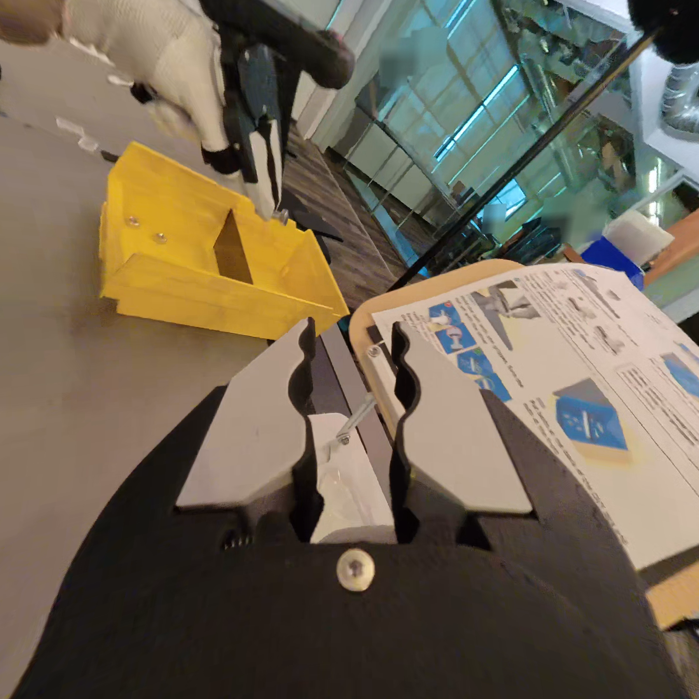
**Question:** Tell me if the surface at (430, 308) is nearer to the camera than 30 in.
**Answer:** yes

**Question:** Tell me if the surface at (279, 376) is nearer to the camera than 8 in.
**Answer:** yes

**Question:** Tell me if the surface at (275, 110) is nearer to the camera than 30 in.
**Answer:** yes

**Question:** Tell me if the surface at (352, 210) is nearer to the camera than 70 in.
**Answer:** no

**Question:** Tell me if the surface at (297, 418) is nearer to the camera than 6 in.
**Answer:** yes

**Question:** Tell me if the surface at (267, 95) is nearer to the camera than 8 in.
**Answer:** no

